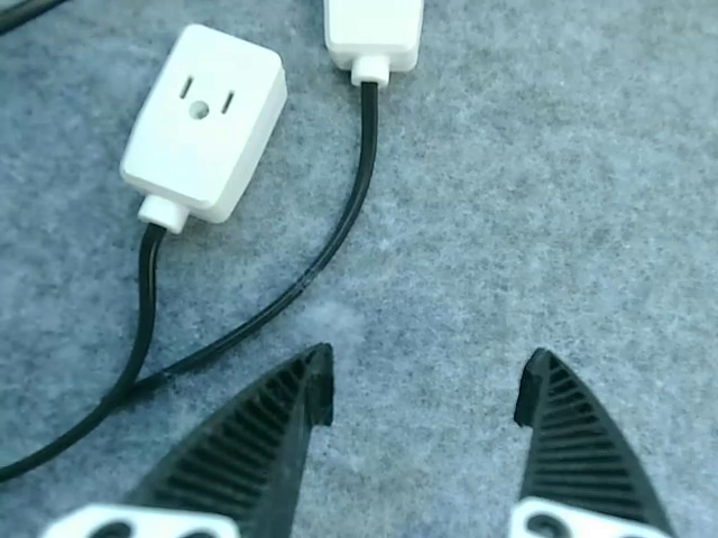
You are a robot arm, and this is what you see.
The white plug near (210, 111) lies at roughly 142 millimeters from the camera.
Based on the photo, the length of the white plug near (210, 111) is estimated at 59 millimeters.
